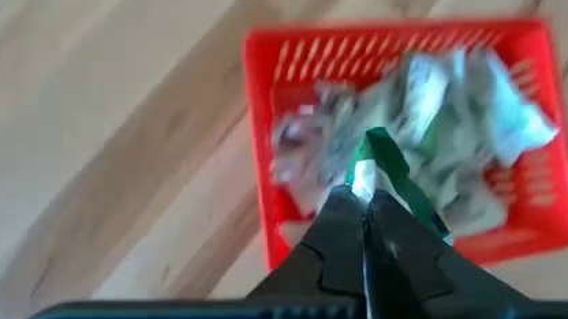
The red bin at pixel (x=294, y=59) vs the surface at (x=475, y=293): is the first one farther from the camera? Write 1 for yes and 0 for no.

1

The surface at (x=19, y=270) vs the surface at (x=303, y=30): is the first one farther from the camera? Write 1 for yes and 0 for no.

1

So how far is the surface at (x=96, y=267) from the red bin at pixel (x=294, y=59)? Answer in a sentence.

The distance of the surface at (x=96, y=267) from the red bin at pixel (x=294, y=59) is about 5.4 inches.

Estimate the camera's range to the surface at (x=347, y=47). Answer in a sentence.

From the lens, the surface at (x=347, y=47) is about 7.8 inches away.

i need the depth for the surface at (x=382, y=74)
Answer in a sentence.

From the lens, the surface at (x=382, y=74) is about 8.6 inches away.

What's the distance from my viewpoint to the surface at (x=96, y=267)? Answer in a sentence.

In camera coordinates, the surface at (x=96, y=267) has a depth of 8.7 inches.

